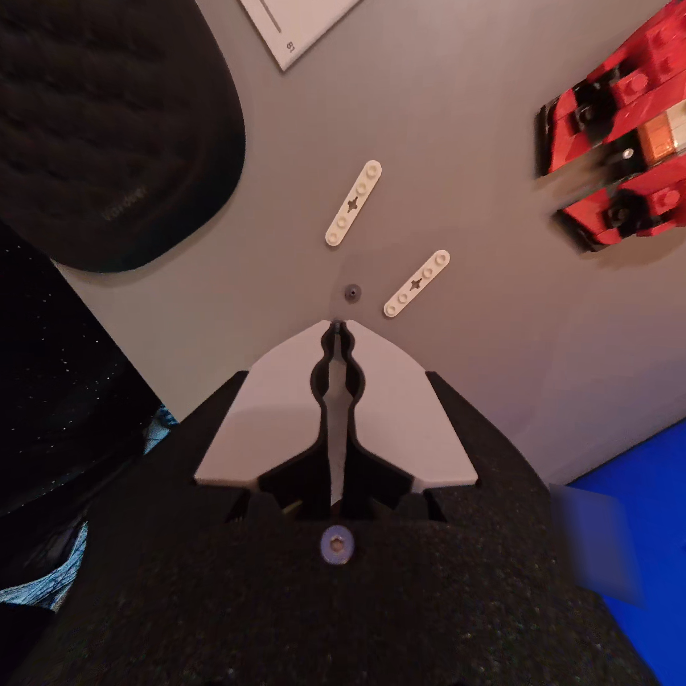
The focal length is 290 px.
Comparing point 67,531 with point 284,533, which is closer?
point 284,533

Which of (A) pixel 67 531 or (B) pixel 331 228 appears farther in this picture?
(A) pixel 67 531

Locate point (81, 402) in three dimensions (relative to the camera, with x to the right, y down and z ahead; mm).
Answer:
(-179, 41, 200)

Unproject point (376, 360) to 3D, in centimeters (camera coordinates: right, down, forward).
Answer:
(1.1, 0.6, 9.9)

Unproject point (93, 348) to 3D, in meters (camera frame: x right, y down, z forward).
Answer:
(-0.157, 0.003, 0.184)

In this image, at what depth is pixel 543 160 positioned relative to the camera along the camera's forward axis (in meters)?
0.123

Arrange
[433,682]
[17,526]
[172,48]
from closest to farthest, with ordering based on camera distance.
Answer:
[433,682] < [172,48] < [17,526]

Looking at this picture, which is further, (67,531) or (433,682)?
(67,531)

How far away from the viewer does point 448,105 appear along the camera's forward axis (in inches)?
4.73

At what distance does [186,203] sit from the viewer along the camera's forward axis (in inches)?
5.03

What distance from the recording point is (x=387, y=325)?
150 mm

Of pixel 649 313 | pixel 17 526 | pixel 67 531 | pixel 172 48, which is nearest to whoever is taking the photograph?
pixel 172 48

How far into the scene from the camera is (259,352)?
0.161 meters

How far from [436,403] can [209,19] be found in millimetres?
171

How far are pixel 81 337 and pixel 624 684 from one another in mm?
247

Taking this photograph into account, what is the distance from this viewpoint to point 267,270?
0.147 m

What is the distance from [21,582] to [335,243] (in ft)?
1.257

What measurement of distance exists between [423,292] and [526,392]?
0.255 ft

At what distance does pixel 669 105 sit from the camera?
96mm

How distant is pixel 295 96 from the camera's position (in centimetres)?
12.4

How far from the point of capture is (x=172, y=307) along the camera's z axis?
15.7cm

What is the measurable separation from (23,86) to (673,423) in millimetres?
332

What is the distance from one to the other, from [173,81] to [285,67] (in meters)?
0.044
